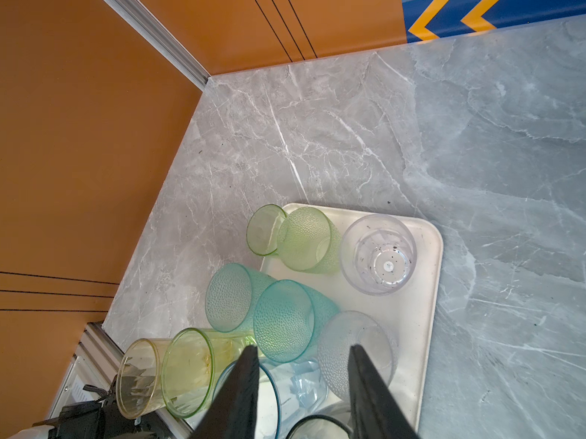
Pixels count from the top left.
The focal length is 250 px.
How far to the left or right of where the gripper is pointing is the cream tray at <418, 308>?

14.2 cm right, roughly.

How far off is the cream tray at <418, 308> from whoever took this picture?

31.3 cm or so.

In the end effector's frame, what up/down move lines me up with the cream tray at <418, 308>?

Move 15.1 cm down.

